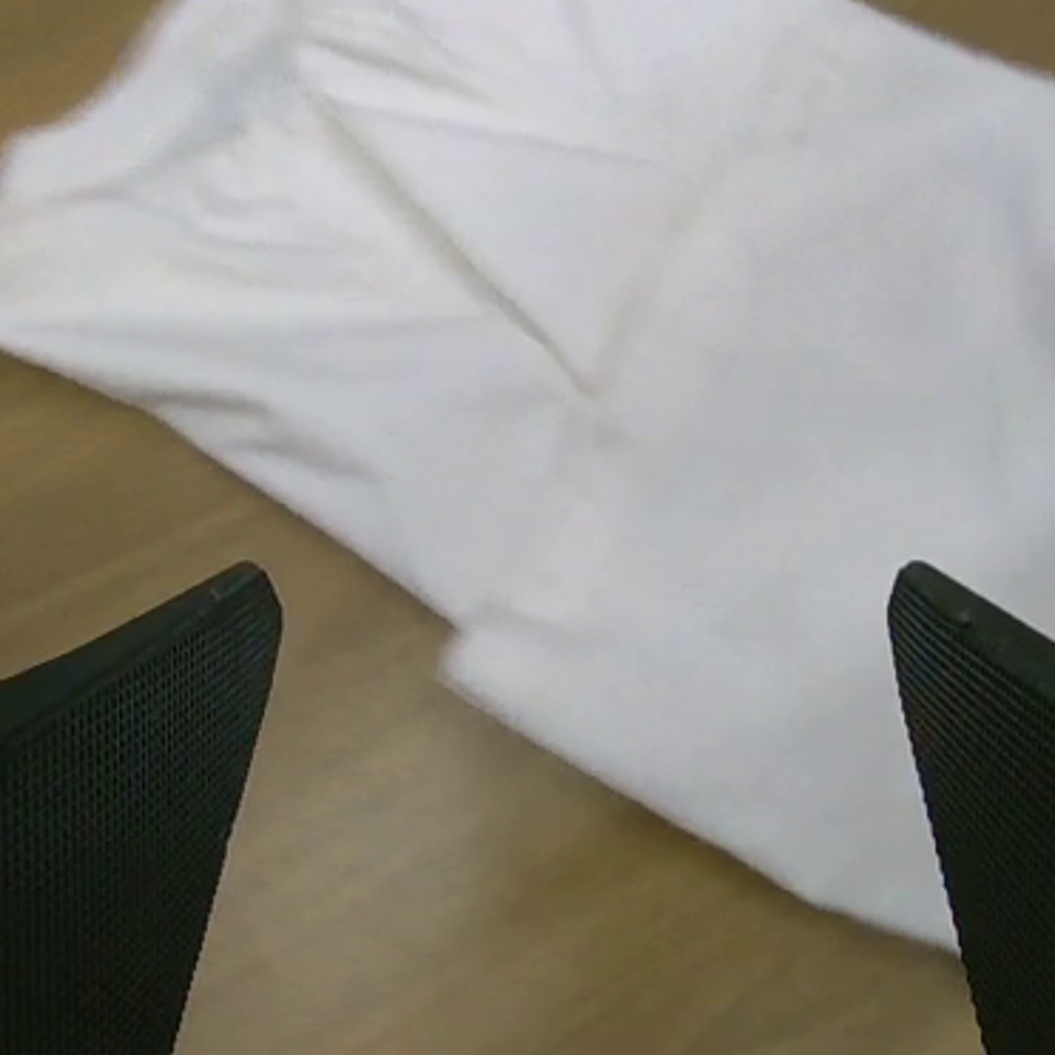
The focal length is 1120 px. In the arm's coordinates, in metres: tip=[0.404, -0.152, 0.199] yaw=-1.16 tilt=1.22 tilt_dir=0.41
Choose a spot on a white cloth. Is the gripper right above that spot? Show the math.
White cloth: at (646, 291)
Where the gripper would land: (598, 717)
Error right in the picture ~ 0.014 m
Error up in the picture ~ 0.120 m
Picture right, in the arm's axes = (cos(yaw), sin(yaw)) = (cos(-1.16), sin(-1.16)) = (0.399, -0.917)
Picture up, in the arm's axes = (-sin(yaw), cos(yaw)) = (0.917, 0.399)
Move = error right * picture right + error up * picture up = 0.014 * (0.399, -0.917) + 0.120 * (0.917, 0.399) = (0.116, 0.035) m
Target = tip + move = (0.404, -0.152) + (0.116, 0.035) = (0.520, -0.117) m
Distance to move = sqrt(0.116**2 + 0.035**2) = 0.121 m
Lined up (within 0.02 m)? 0.121 >= 0.02, so no
